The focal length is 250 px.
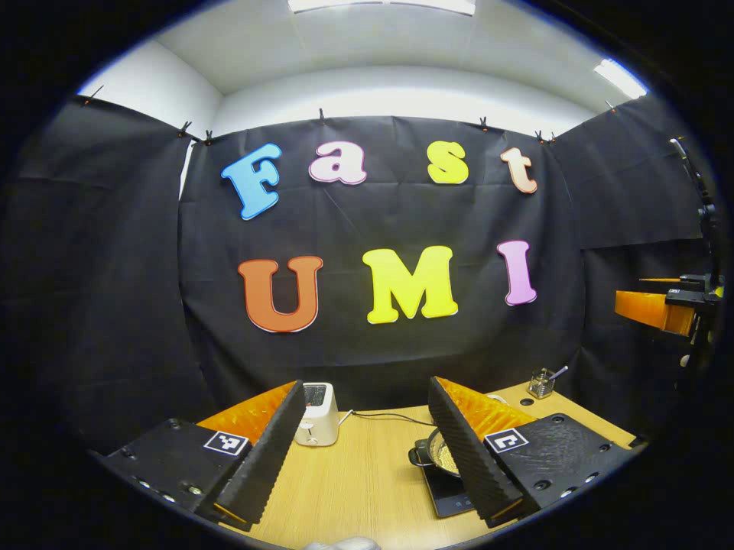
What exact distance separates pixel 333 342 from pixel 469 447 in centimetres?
77.8

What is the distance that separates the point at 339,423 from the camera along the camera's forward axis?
2.093 ft

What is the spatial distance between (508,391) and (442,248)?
66.5 centimetres

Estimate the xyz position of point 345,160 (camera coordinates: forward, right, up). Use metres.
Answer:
(0.841, -0.085, 0.501)

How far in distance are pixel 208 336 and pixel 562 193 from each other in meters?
1.754

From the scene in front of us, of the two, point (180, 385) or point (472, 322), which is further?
point (472, 322)

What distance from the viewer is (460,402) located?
0.102 m

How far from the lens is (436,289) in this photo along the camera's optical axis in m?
0.852

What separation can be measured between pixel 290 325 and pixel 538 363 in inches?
42.69

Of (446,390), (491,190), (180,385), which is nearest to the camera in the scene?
(446,390)

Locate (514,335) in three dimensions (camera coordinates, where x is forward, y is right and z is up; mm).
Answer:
(851, 608, -282)

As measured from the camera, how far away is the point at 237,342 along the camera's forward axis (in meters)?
0.760

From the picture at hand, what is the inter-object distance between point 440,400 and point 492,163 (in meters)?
1.137

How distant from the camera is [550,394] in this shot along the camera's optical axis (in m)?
0.567

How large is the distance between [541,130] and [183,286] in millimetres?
2067

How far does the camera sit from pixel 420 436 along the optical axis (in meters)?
0.545

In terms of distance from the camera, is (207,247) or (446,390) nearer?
(446,390)

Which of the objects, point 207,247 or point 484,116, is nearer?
point 207,247

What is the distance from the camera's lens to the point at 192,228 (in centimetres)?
75.0

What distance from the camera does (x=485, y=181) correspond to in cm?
88.8

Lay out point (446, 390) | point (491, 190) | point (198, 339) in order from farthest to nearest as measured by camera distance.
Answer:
point (491, 190), point (198, 339), point (446, 390)

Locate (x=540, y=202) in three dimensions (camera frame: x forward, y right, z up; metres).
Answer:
(0.874, 0.795, 0.389)

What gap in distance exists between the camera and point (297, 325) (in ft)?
2.595
